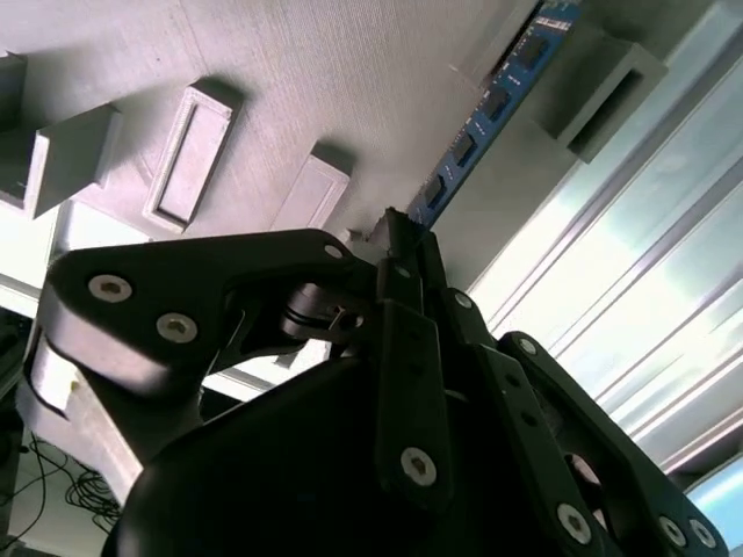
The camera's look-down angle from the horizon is 58°.
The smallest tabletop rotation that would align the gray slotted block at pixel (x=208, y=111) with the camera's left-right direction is 59°.
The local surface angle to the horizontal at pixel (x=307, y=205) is 11°.
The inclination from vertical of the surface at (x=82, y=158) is 2°.
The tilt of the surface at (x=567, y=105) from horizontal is 86°.
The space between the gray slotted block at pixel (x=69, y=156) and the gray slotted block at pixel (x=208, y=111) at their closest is 20 millimetres.
